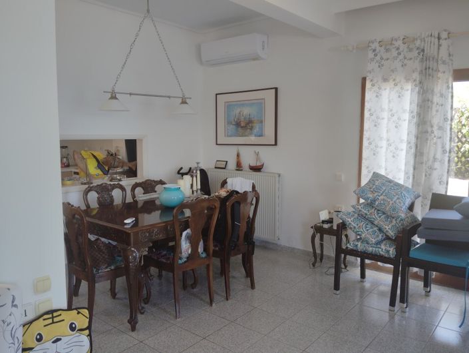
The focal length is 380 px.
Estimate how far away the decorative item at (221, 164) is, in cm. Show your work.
Edge pixels: (214, 164), (227, 164)
Actual span: about 19.5 cm
Span in the image = 227 - 214 = 13 px
Depth = focal length * actual span / span in the image = 380 * 19.5 / 13 = 570.0 cm
